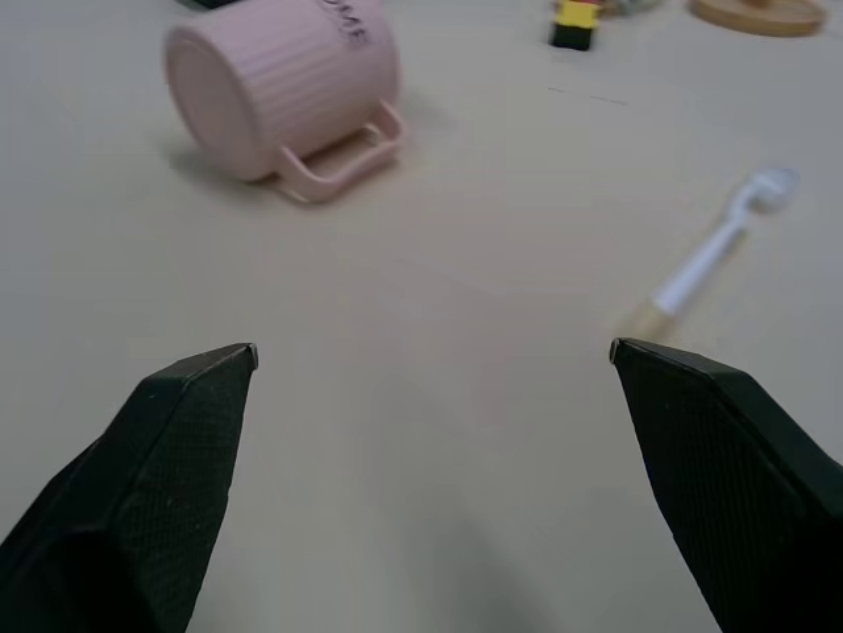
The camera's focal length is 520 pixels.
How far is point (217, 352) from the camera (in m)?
0.096
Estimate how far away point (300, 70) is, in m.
0.233
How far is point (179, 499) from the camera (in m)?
0.067
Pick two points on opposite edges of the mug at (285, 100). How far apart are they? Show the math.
Actual span ≈ 11.1 cm
Edge pixels: (176, 107), (398, 94)
Apparent span = √((398 - 176)² + (107 - 94)²) = 222 px
